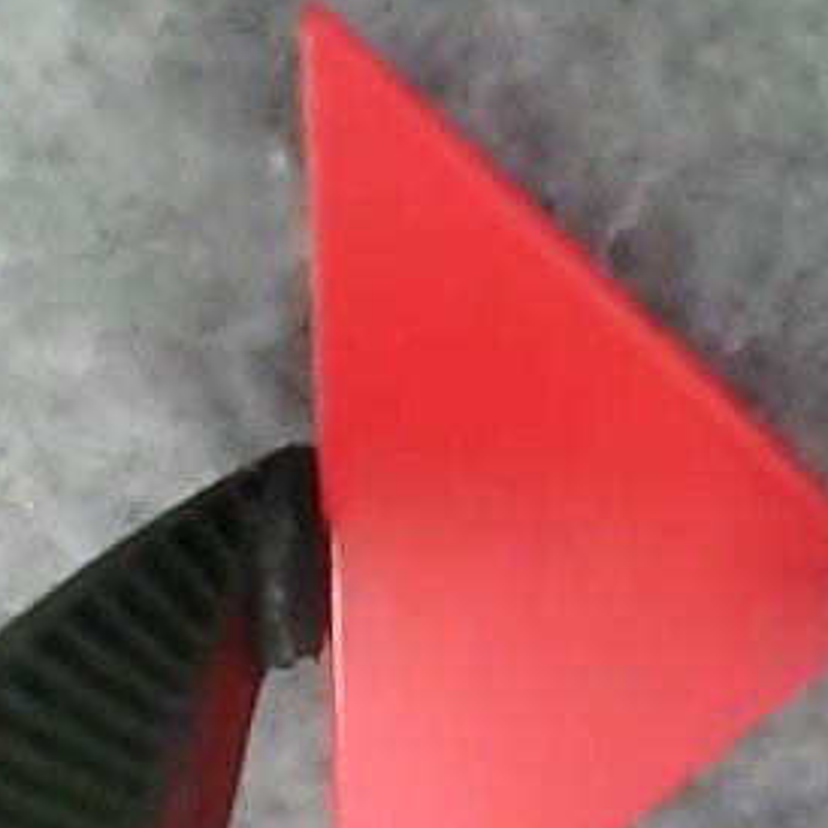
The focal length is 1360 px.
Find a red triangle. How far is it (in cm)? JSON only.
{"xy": [593, 572], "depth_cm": 11.0}
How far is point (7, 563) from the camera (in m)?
0.125
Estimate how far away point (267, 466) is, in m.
0.114
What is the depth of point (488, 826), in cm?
12.0
